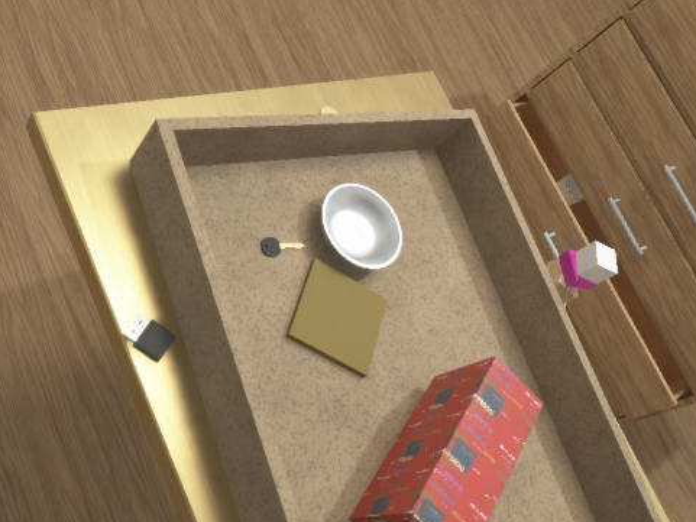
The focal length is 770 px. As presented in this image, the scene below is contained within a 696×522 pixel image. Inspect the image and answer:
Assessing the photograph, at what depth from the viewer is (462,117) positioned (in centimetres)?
88.0

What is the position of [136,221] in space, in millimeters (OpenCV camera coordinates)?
(-189, -35, 693)

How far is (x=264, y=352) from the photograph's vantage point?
0.705m

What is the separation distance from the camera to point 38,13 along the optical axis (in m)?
1.575

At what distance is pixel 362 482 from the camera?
70.5 cm

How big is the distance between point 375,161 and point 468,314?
20.3cm

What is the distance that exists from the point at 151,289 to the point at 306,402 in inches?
6.76

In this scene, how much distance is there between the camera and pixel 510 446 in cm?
67.1

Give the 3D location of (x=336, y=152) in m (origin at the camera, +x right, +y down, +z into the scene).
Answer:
(-0.013, -0.119, 0.841)

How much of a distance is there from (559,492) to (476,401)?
0.230 m

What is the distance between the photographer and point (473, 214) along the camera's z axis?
90.9 cm

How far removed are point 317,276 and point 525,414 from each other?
235 millimetres

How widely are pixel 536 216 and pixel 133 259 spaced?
1315 millimetres

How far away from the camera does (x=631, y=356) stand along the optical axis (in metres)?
1.724

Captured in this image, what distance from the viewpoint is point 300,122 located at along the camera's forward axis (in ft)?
2.436

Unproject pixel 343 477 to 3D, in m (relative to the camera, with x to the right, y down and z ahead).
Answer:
(-0.004, 0.194, 0.697)

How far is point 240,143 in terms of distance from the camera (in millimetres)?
735
